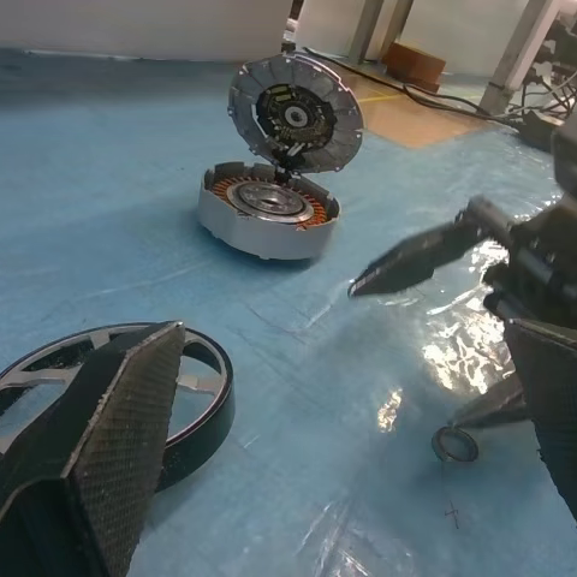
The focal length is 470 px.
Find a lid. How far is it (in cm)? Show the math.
Position in the image: (292, 108)
Edges: (295, 53), (295, 172)
Apparent size = 172 - 53 = 119 px
Actual size ~ 8.0 cm
Depth = focal length * actual size / apparent size = 470 * 8.0 / 119 = 31.6 cm
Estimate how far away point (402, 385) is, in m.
0.24
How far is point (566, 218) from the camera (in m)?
0.21
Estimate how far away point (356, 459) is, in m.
0.20
